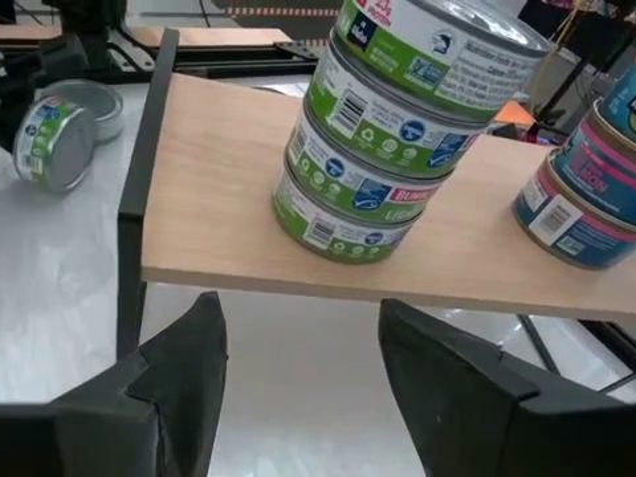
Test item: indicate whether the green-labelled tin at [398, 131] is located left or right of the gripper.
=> right
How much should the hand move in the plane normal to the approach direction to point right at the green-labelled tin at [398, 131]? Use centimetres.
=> right: 4.3 cm, then up: 3.5 cm
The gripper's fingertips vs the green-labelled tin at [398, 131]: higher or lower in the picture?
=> lower
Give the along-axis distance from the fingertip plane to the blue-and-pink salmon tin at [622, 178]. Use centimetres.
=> around 14.9 cm
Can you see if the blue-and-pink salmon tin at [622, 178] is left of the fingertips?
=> no
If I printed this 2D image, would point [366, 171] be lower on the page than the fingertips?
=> no
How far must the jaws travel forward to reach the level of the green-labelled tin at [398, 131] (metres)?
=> around 0.088 m
